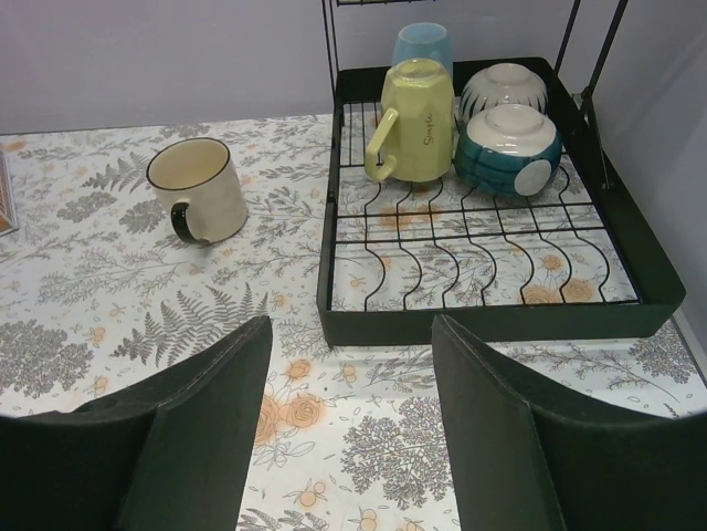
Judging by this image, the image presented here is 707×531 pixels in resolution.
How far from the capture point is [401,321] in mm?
336

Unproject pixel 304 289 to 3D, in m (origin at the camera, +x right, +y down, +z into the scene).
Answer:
(-0.051, 0.019, 0.446)

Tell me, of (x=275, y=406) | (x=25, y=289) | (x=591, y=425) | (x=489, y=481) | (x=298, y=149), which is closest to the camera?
(x=591, y=425)

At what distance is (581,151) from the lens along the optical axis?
1.588ft

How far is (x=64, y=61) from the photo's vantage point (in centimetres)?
62.8

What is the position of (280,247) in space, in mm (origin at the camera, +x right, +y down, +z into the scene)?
(-83, -26, 487)

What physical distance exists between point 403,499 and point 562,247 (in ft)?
0.946

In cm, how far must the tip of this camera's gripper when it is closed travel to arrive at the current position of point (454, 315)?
20.1

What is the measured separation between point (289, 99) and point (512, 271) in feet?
1.403

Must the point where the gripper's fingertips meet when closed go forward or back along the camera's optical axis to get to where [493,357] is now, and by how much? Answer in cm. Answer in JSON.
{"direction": "back", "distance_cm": 4.6}

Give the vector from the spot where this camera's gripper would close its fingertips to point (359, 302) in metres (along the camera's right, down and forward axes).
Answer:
(0.007, 0.012, 0.277)

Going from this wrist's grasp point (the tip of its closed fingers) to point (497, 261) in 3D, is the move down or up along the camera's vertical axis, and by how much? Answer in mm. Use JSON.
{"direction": "up", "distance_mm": 28}

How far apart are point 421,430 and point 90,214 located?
48.5cm

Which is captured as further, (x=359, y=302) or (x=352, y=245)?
(x=352, y=245)

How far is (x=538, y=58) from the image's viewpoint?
1.882 feet

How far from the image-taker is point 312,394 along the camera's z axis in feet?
1.223

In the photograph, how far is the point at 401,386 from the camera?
0.371 metres

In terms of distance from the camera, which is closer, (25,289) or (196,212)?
(196,212)

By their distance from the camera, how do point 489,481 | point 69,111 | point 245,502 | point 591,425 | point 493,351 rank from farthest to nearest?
point 69,111, point 245,502, point 493,351, point 489,481, point 591,425

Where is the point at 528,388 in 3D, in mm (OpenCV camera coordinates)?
(34, 23, 83)

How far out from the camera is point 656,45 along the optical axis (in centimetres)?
46.8

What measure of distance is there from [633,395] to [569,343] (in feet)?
0.203

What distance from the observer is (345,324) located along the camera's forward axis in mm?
343

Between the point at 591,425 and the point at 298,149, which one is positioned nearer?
the point at 591,425

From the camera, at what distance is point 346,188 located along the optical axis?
52.7 centimetres

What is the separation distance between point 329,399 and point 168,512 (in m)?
0.305

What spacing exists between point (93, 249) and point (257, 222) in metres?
0.197
